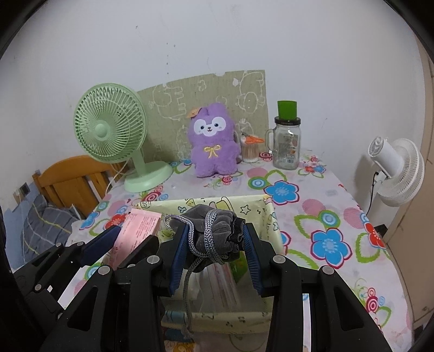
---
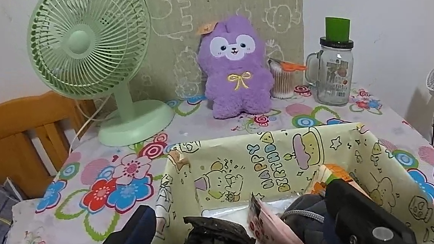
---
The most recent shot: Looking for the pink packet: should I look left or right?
right
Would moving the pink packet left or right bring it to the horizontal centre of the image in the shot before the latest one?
right
